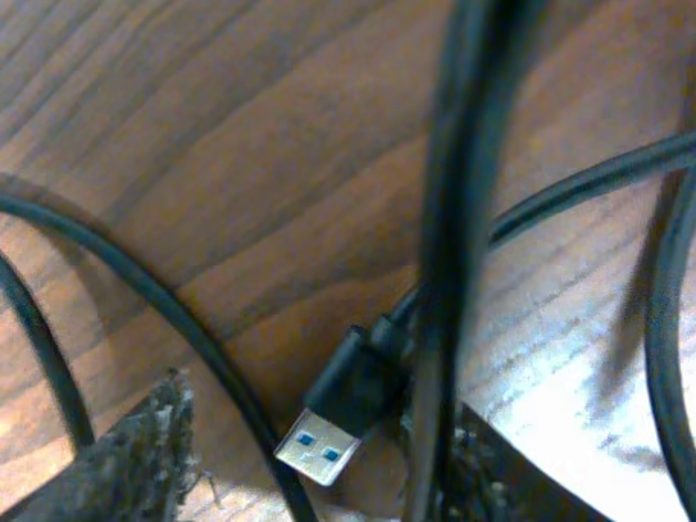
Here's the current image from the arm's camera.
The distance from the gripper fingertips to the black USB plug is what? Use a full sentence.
The black USB plug lies roughly 1.3 cm from the fingertips.

